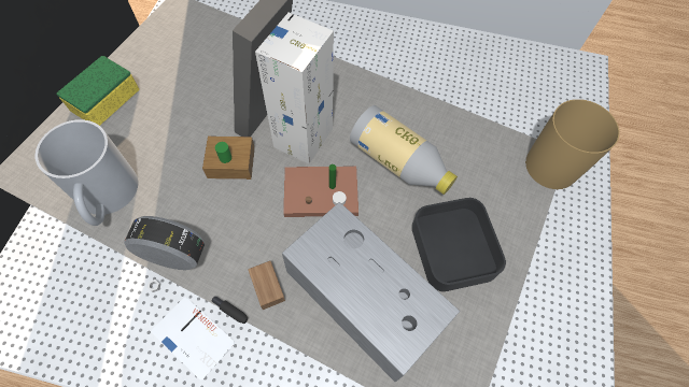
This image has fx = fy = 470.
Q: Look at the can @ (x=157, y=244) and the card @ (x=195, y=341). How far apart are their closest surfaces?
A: 1.3 inches.
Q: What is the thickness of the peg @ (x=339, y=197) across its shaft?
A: 0.7 inches.
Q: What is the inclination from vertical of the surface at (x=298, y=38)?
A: 90°.
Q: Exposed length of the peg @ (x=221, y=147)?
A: 1.0 inches.
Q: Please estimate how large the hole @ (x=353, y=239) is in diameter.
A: 0.9 inches.
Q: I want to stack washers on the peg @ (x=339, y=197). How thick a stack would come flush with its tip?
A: 0.3 inches.
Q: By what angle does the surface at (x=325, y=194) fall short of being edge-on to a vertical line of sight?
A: 89°.
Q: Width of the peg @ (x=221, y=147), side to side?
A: 0.7 inches.
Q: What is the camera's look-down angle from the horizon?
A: 63°.
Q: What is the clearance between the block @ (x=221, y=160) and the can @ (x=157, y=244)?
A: 3.8 inches.
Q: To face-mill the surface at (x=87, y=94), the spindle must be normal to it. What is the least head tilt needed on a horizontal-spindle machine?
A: 90°.
